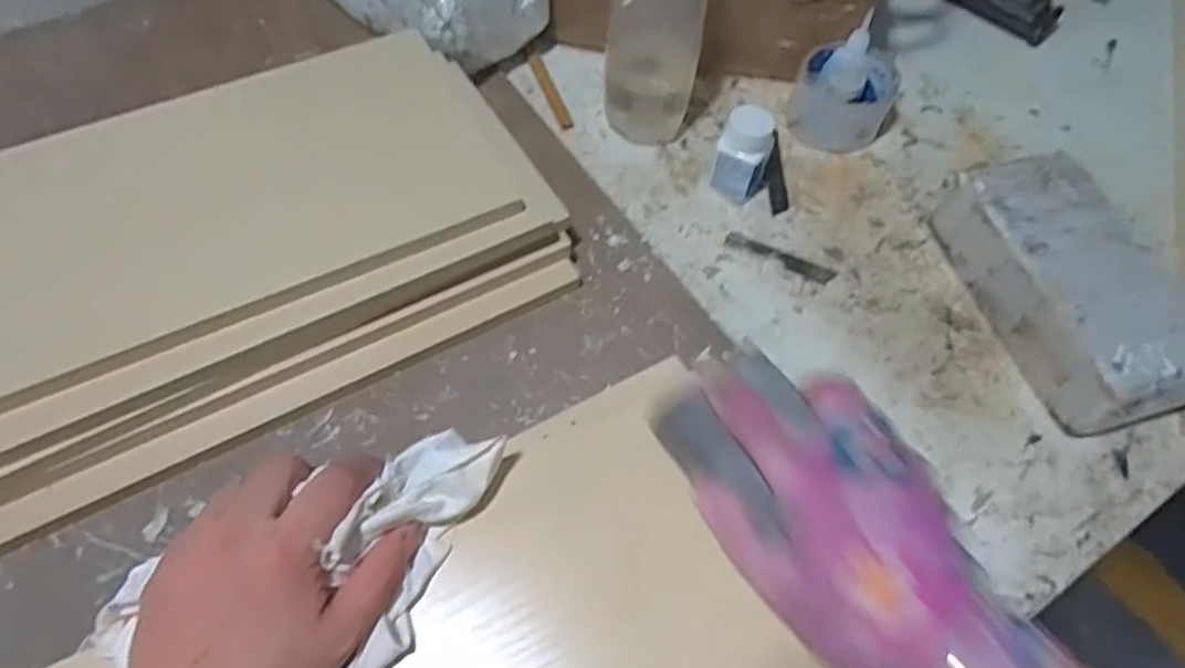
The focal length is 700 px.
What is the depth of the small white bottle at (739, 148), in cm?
57.0
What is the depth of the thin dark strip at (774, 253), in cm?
56.5
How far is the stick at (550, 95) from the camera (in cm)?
65.6
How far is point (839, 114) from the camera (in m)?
0.596
